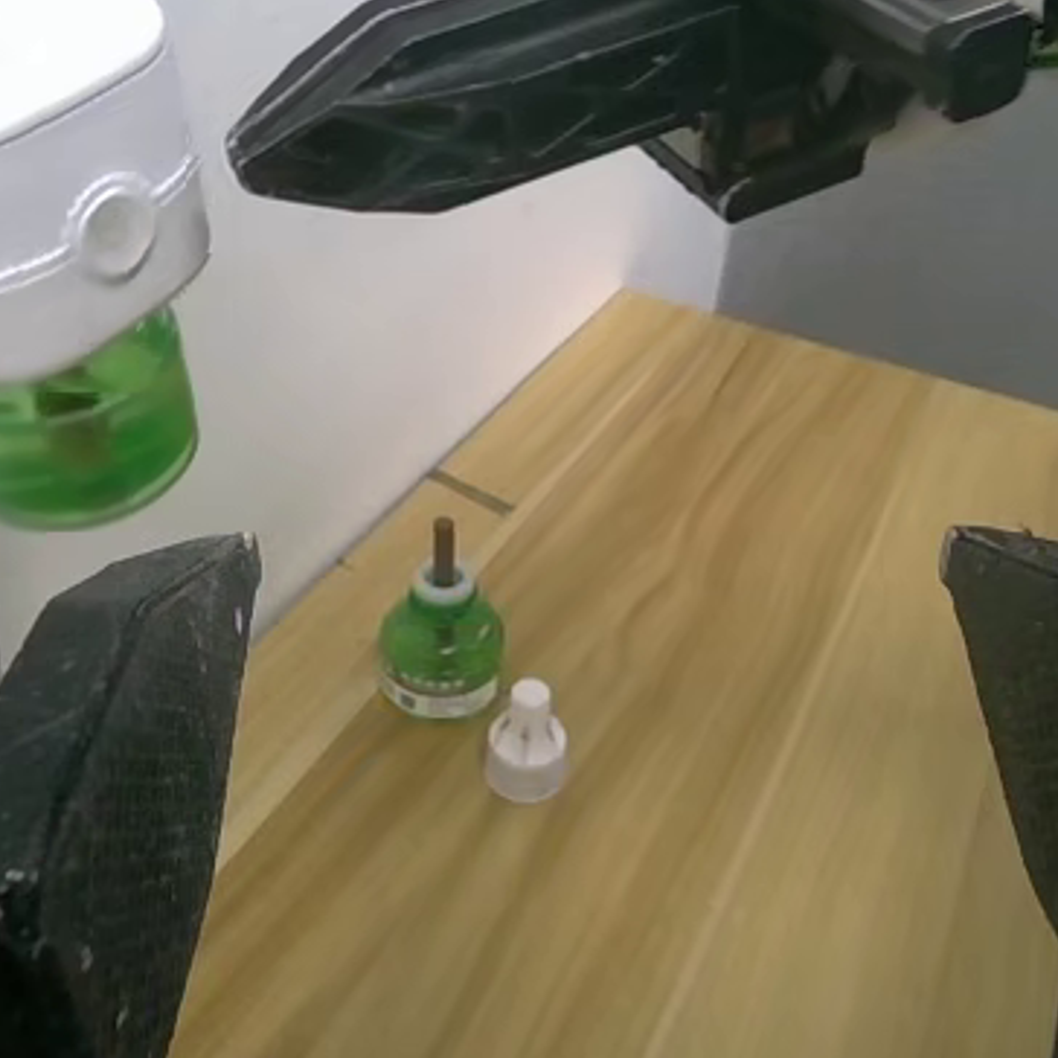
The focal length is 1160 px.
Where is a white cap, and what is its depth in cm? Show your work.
Location: (527, 745)
Edge pixels: (489, 741), (565, 741)
Span in pixels = 565 − 489 = 76 px
True span ≈ 2.5 cm
Depth = focal length × true span ÷ span in pixels = 1160 × 2.5 ÷ 76 = 38.2 cm
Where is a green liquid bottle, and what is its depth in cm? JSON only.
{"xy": [77, 449], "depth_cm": 19.2}
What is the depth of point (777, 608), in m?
0.465
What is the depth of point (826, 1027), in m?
0.320
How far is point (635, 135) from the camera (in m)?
0.169
